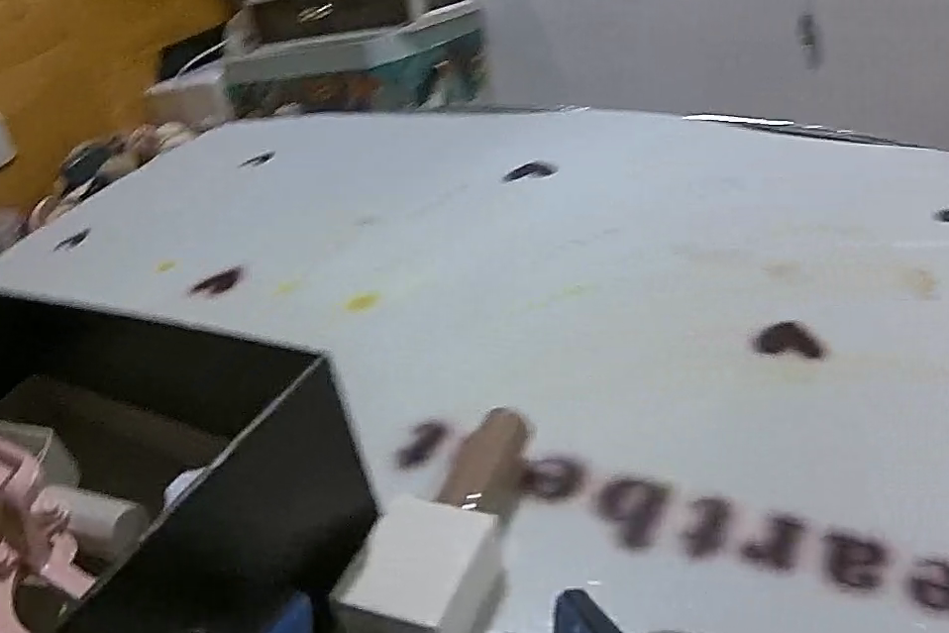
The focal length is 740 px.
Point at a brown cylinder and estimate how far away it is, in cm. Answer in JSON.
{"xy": [486, 459], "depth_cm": 21.9}
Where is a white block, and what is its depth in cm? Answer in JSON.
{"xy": [422, 597], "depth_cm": 17.8}
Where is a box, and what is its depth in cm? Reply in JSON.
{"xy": [244, 518], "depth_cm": 16.0}
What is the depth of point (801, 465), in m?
0.212
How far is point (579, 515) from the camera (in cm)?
21.6
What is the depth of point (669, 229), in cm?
34.6
